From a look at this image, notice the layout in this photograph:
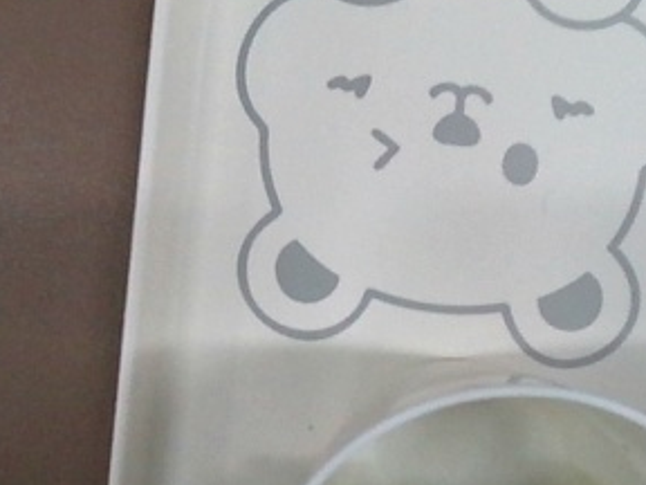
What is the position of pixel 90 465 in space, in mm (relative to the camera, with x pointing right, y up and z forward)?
(-56, -54, 210)

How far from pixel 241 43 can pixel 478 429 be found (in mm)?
106

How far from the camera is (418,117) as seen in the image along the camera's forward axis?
203 millimetres

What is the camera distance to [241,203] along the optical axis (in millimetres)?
205

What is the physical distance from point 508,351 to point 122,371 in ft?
0.292

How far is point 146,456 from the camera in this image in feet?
0.672

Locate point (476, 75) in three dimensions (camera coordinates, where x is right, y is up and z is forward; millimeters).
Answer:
(36, 39, 202)

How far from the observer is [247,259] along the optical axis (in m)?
0.205

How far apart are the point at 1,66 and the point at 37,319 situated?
61 millimetres

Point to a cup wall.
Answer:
(514, 412)

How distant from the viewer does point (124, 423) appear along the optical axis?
199mm

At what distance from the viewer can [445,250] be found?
8.00 inches

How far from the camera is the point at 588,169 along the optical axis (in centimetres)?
20.2

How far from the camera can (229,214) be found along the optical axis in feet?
0.672

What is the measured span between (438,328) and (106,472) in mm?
87
